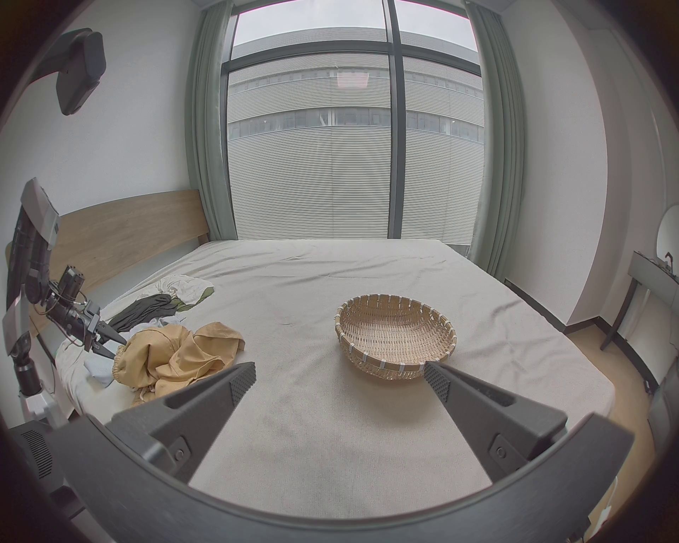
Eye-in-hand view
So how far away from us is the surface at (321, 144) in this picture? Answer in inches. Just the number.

48.7

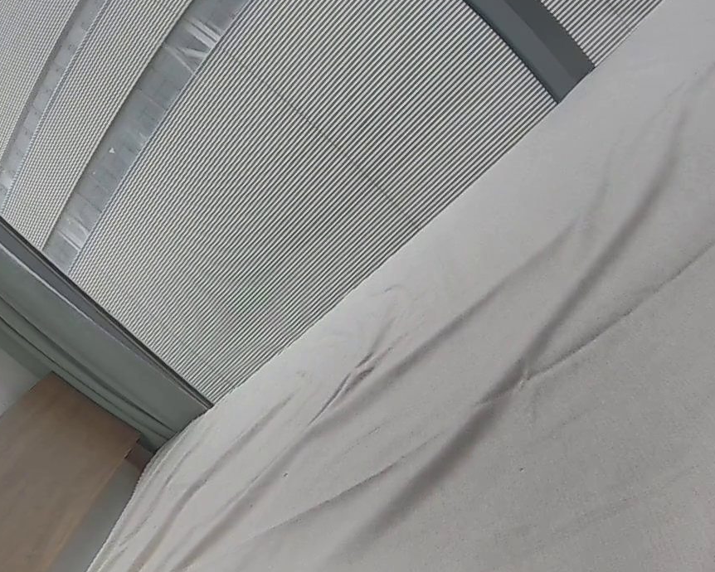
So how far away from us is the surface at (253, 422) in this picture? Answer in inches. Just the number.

32.2

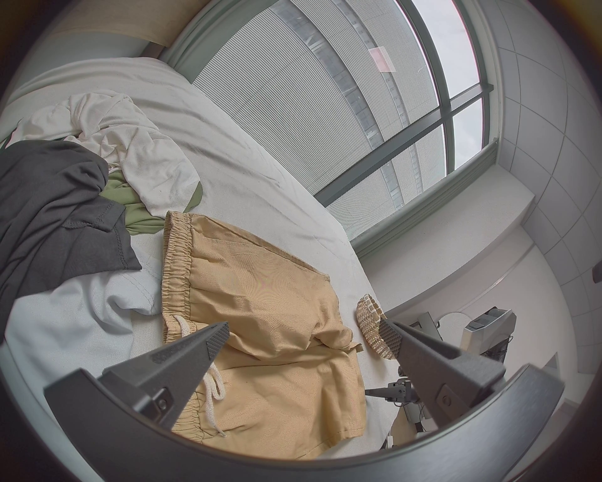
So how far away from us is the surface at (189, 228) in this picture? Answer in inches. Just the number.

7.4

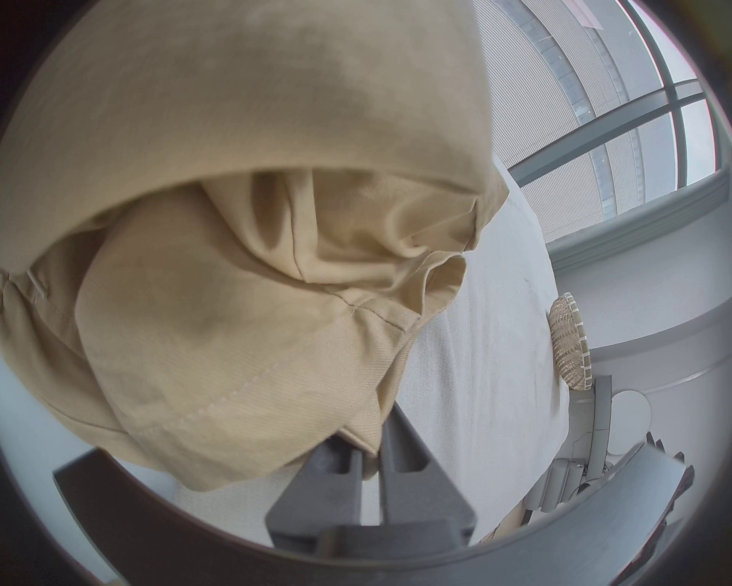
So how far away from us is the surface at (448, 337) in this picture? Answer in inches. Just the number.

5.9

